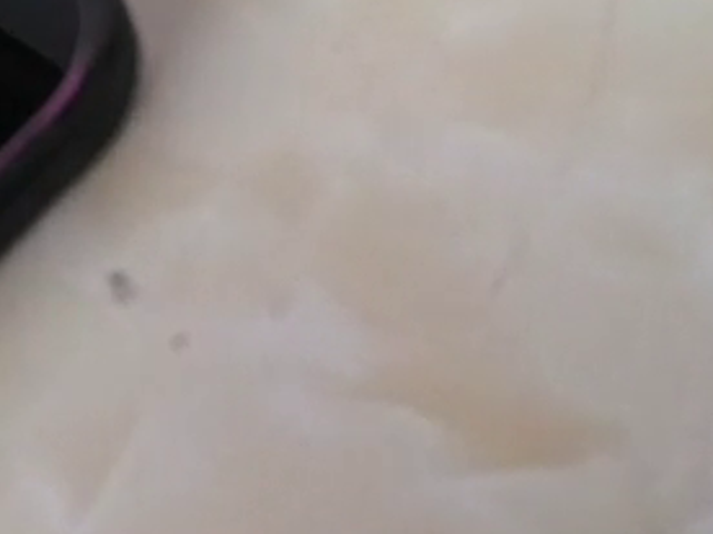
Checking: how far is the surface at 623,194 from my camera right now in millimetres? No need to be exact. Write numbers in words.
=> One hundred twenty-two millimetres.
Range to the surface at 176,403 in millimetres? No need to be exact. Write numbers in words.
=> One hundred seventeen millimetres.
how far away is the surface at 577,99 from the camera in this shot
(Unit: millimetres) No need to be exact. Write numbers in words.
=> One hundred twenty-four millimetres.
